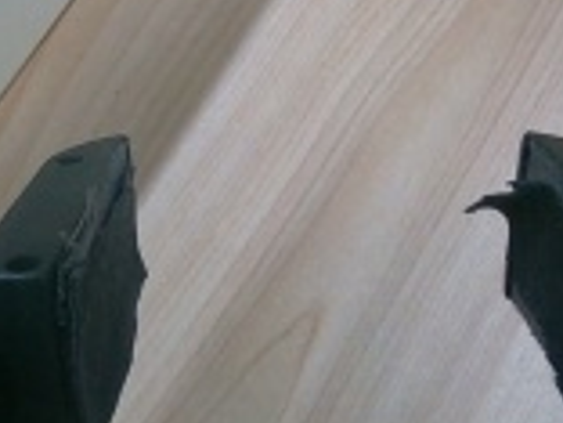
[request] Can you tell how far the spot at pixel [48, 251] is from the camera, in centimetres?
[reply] 7.9 centimetres.
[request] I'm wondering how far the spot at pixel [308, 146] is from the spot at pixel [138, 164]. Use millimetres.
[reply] 41 millimetres.
